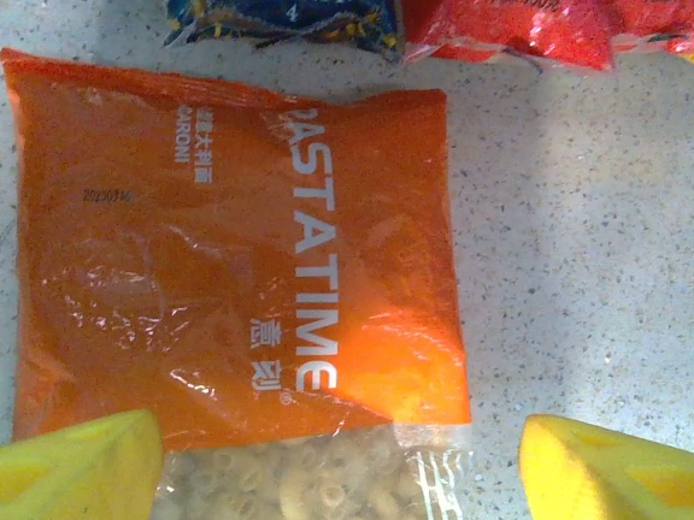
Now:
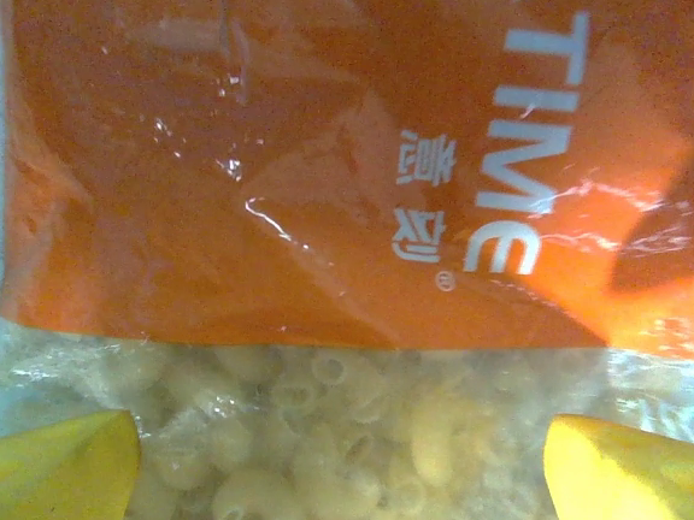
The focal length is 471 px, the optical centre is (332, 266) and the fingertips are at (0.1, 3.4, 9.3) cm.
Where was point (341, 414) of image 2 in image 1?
[233, 487]
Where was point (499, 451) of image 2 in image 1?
[336, 498]
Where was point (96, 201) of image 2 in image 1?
[80, 382]
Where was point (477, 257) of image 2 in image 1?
[302, 382]
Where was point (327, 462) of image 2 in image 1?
[227, 519]
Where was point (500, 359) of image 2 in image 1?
[329, 440]
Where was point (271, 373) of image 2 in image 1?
[188, 468]
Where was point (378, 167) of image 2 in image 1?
[240, 341]
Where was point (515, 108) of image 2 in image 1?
[307, 303]
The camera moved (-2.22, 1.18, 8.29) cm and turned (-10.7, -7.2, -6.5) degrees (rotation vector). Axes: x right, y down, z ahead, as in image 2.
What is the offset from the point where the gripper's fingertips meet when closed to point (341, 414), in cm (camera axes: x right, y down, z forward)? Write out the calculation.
In image 1: (233, 487)
Lens distortion: small
Corrected for the turn = (233, 487) rotated by (10.7, 7.2, 6.5) degrees = (280, 376)
Parallax in x = 280 - 341 = -61 px
Pixels from centre = 280 - 332 = -52 px
Depth = (focal length × move right - pixels from centre × move ahead) / parallax = (471 × (-2.22) - (-52) × 8.29) / (-61) = (-1045.62 - (-431.08)) / (-61) = -614.54 / (-61) = 10.1 cm
Right of the camera = (x - centre x) × depth / focal length = (341 - 332) × 10.1 / 471 = 0.2 cm
Down from the camera = (y - centre y) × depth / focal length = (414 - 266) × 10.1 / 471 = 3.2 cm
From the fingertips = (right, down, depth) - fingertips = (0.2, 3.2, 10.1) - (0.1, 3.4, 9.3) = (0.1, -0.2, 0.8) cm
Between the fingers? maybe
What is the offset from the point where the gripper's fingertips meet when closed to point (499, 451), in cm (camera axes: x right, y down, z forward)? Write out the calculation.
In image 1: (336, 498)
Lens distortion: small
Corrected for the turn = (336, 498) rotated by (10.7, 7.2, 6.5) degrees = (373, 400)
Parallax in x = 373 - 499 = -126 px
Pixels from centre = 373 - 332 = 41 px
Depth = (focal length × move right - pixels from centre × move ahead) / parallax = (471 × (-2.22) - 41 × 8.29) / (-126) = (-1045.62 - 339.89) / (-126) = -1385.51 / (-126) = 11.0 cm
Right of the camera = (x - centre x) × depth / focal length = (499 - 332) × 11.0 / 471 = 3.9 cm
Down from the camera = (y - centre y) × depth / focal length = (451 - 266) × 11.0 / 471 = 4.3 cm
From the fingertips = (right, down, depth) - fingertips = (3.9, 4.3, 11.0) - (0.1, 3.4, 9.3) = (3.8, 0.9, 1.7) cm
Between the fingers? maybe
